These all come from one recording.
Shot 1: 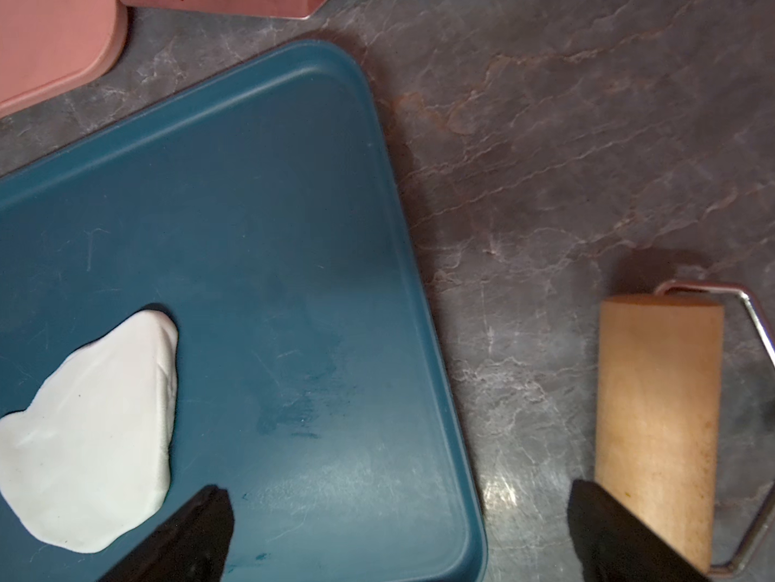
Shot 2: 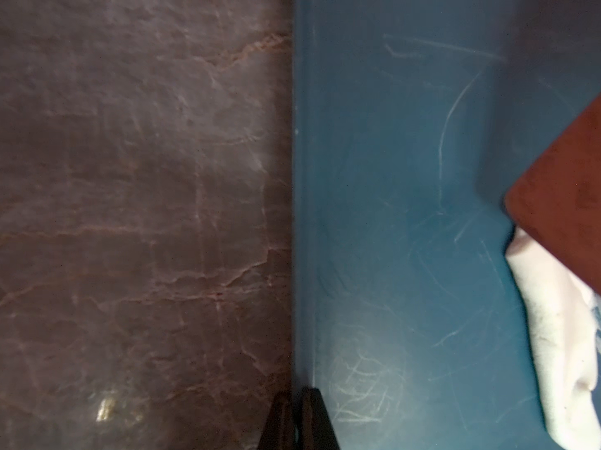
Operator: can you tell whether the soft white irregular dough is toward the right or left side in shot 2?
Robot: Right.
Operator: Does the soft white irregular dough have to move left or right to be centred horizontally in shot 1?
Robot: Right.
